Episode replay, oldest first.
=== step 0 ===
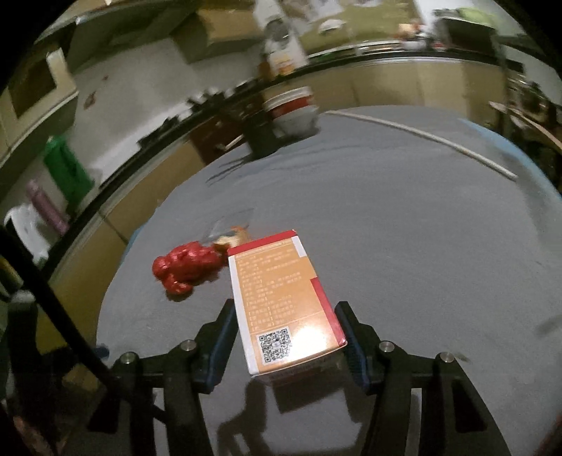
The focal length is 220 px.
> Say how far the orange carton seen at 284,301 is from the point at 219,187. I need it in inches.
14.7 inches
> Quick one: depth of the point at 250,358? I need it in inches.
3.4 inches
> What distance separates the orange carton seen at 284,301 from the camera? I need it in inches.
4.1 inches
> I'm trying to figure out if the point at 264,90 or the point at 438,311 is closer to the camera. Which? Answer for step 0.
the point at 438,311
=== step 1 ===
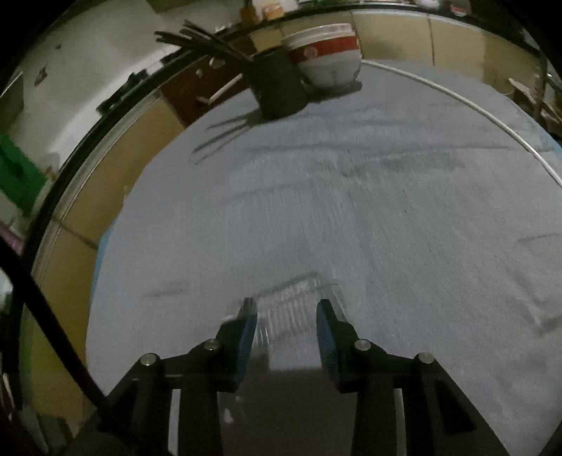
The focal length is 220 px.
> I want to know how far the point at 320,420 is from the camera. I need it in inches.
4.0 inches
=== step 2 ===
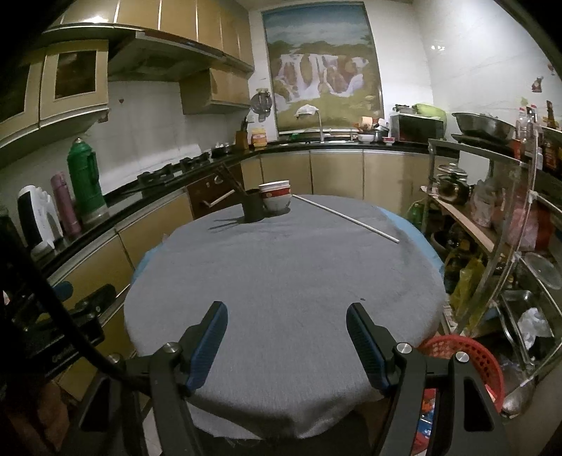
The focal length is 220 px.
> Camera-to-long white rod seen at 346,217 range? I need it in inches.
27.7 inches
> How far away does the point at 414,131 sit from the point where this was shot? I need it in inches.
54.9 inches
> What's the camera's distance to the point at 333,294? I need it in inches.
16.1 inches
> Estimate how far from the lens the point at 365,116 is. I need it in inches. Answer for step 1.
8.6 inches
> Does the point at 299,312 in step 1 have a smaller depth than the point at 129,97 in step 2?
yes
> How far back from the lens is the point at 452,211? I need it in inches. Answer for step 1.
5.2 inches
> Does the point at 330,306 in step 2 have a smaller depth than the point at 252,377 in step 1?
no
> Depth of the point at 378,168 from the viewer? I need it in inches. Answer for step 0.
10.0 inches
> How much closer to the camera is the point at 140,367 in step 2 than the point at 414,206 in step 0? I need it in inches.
4.7 inches
